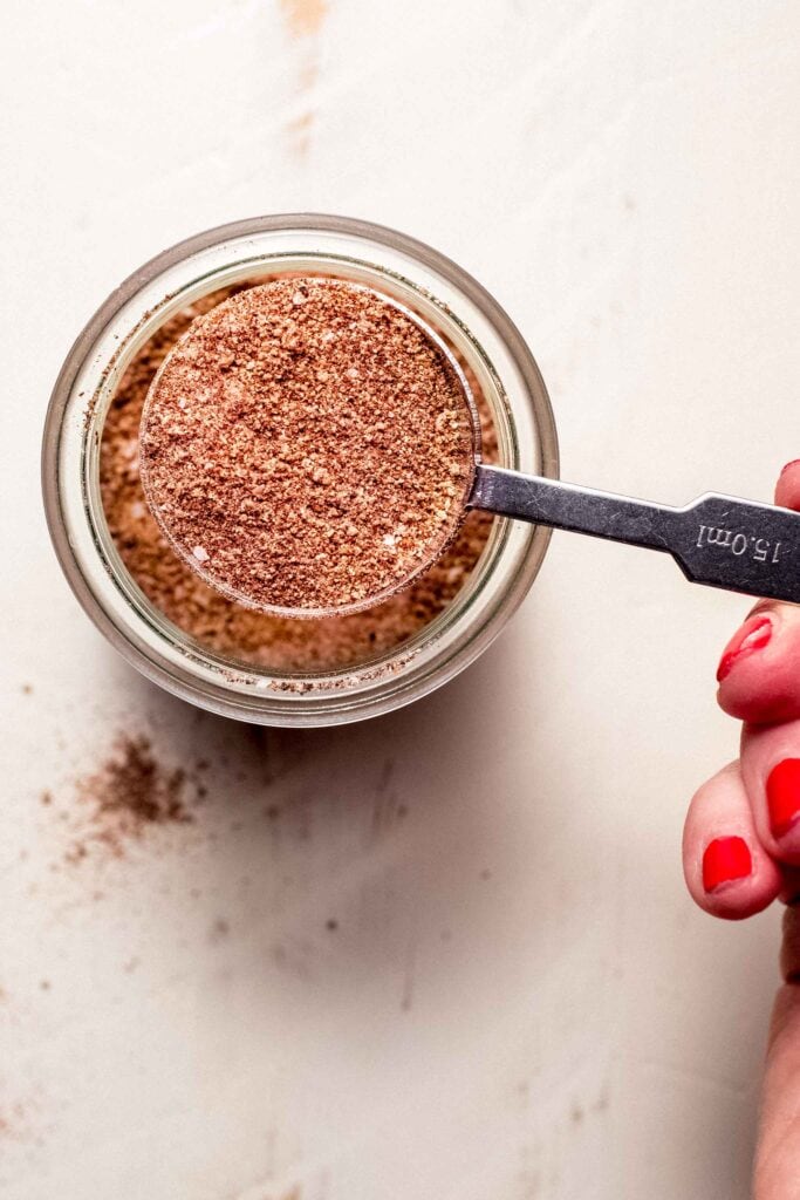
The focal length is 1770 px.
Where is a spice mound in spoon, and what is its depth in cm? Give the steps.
Pixel: (308, 447)
Endpoints: (186, 559), (431, 334)
Size in the image = √((431 − 186)² + (559 − 334)²) = 333 px
Physical size ≈ 4.1 cm
Distance = focal length × physical size / size in the image = 1770 × 4.1 / 333 = 21.8 cm
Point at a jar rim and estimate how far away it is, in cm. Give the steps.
Pixel: (294, 700)
Endpoints: (265, 217), (315, 721)
Size in the image = √((315 − 265)² + (721 − 217)²) = 506 px
Physical size ≈ 6.7 cm
Distance = focal length × physical size / size in the image = 1770 × 6.7 / 506 = 23.4 cm
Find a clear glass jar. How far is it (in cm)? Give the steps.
Pixel: (233, 267)
Endpoints: (226, 714), (359, 220)
Size in the image = √((359 − 226)² + (714 − 220)²) = 512 px
Physical size ≈ 6.8 cm
Distance = focal length × physical size / size in the image = 1770 × 6.8 / 512 = 23.5 cm
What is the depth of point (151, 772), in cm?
25.8
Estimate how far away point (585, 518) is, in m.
0.209
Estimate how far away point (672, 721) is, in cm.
26.1
